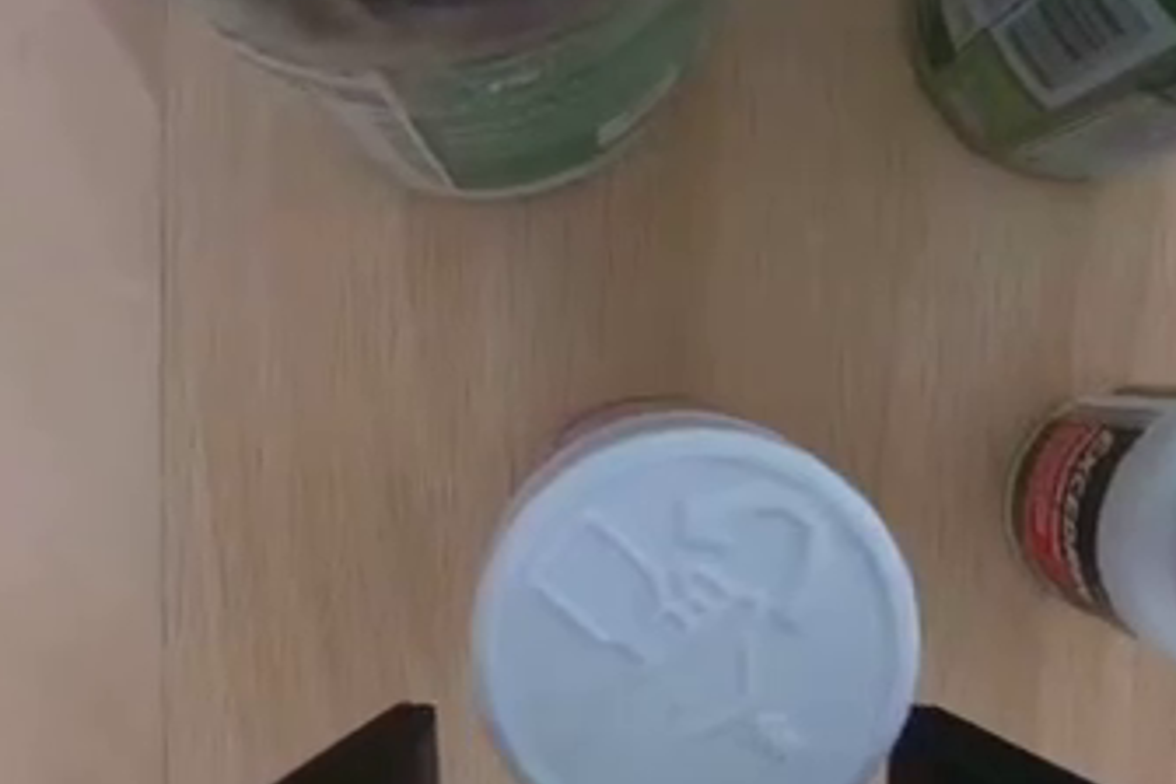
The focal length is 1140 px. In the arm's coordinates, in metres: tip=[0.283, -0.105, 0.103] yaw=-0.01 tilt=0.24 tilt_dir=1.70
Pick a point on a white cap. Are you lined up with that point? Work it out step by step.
White cap: pixel (698, 610)
Where the gripper would land: (680, 746)
Offset right in the picture ≈ 0.001 m
Offset up in the picture ≈ 0.016 m
Picture right, in the arm's axes = (cos(yaw), sin(yaw)) = (cos(-0.01), sin(-0.01)) = (1.000, -0.010)
Picture up, in the arm's axes = (-sin(yaw), cos(yaw)) = (0.010, 1.000)
Move = offset right * picture right + offset up * picture up = 0.001 * (1.000, -0.010) + 0.016 * (0.010, 1.000) = (0.001, 0.016) m
New position = tip + move = (0.283, -0.105) + (0.001, 0.016) = (0.284, -0.089) m
Length of the move = sqrt(0.001^2 + 0.016^2) = 0.016 m
Lined up (within 0.02 m)? 0.016 < 0.02, so yes
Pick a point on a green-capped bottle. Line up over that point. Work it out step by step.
Green-capped bottle: pixel (1118, 33)
Where the gripper would land: (680, 746)
Offset right in the picture ≈ 0.044 m
Offset up in the picture ≈ 0.070 m
Picture right, in the arm's axes = (cos(yaw), sin(yaw)) = (cos(-0.01), sin(-0.01)) = (1.000, -0.010)
Picture up, in the arm's axes = (-sin(yaw), cos(yaw)) = (0.010, 1.000)
Move = offset right * picture right + offset up * picture up = 0.044 * (1.000, -0.010) + 0.070 * (0.010, 1.000) = (0.045, 0.070) m
New position = tip + move = (0.283, -0.105) + (0.045, 0.070) = (0.328, -0.035) m
Length of the move = sqrt(0.045^2 + 0.070^2) = 0.083 m
Lined up to begin with (within 0.02 m)? 0.083 >= 0.02, so no
